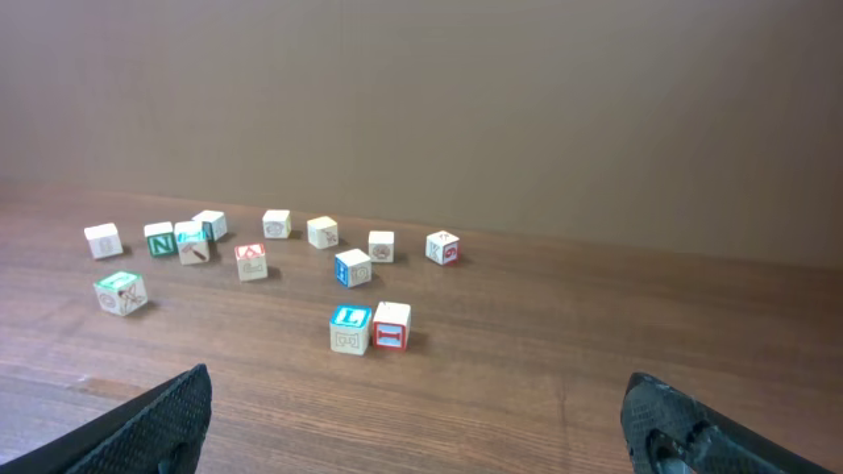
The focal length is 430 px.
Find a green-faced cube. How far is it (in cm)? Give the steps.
Pixel: (160, 235)
Edge pixels: (157, 222), (163, 256)
Apparent span = sqrt((163 - 157)**2 + (256 - 222)**2) = 35 px
True span ~ 4.2 cm
Distance from the camera = focal length * true span / apparent span = 430 * 4.2 / 35 = 51.6 cm
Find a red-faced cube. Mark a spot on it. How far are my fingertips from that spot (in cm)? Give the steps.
Where the fingertips would meet: pixel (416, 393), depth ~ 9.5 cm
Red-faced cube: pixel (390, 329), depth ~ 37.8 cm
Ahead = object depth - fingertip depth = 37.8 - 9.5 = 28.3 cm
Right of the fingertips ~ -2.3 cm
Down from the fingertips ~ 4.8 cm
Total distance = sqrt(ahead**2 + right**2 + down**2) = sqrt(28.3**2 + (-2.3)**2 + 4.8**2) = 28.8 cm
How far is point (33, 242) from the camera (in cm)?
53.5
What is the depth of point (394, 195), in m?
0.632
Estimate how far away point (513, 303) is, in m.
0.463
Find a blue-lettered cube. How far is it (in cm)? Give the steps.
Pixel: (352, 316)
Edge pixels: (347, 352), (352, 306)
Apparent span = sqrt((352 - 347)**2 + (352 - 306)**2) = 46 px
True span ~ 4.0 cm
Distance from the camera = focal length * true span / apparent span = 430 * 4.0 / 46 = 37.4 cm
